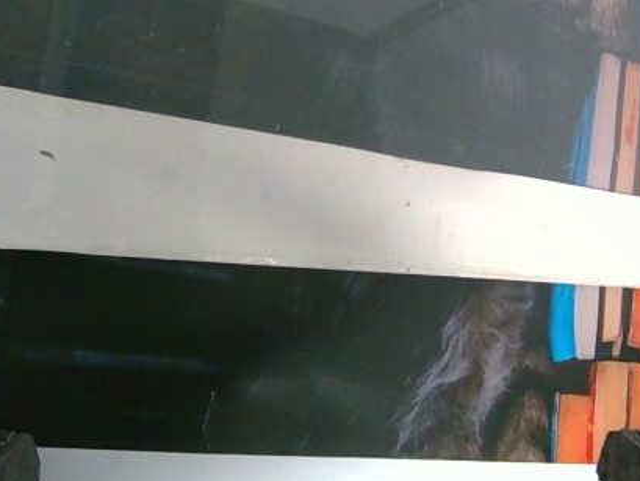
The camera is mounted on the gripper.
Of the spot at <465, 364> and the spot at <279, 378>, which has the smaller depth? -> The spot at <279, 378>.
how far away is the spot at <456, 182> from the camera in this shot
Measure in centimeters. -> 14.0 centimetres.
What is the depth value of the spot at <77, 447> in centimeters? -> 10.2 centimetres.
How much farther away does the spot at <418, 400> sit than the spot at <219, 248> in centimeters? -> 2.2 centimetres.
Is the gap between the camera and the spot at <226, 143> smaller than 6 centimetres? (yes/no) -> No.
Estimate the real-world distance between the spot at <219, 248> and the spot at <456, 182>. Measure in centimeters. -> 5.8 centimetres.
